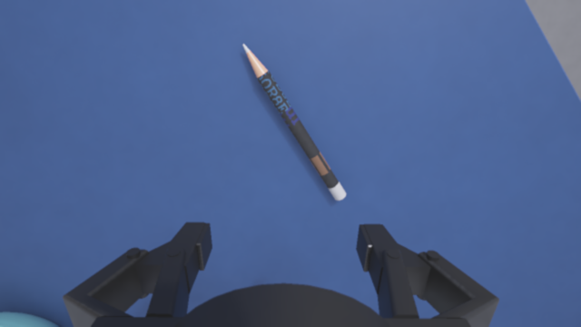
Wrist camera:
[request] Any idea how far the point at (397, 44) is from the point at (339, 182)? In centimetres, please.
[reply] 11.9
[request] How far are the point at (349, 96) and the marker at (295, 126) from each other? In centimetres, please.
[reply] 5.0
[request] Roughly how far is the point at (489, 93) from the point at (206, 187) in the actual scene? In centimetres, please.
[reply] 24.9
[request] If I drew a straight line from the point at (34, 19) to the point at (258, 47), how long would it be? In centimetres, please.
[reply] 16.1
[request] I want to know how far the marker at (295, 126) is from the camera. In centimetres, please.
[reply] 22.2
[request] What's the range from the camera to the point at (349, 96)? In centimetres, please.
[reply] 22.5
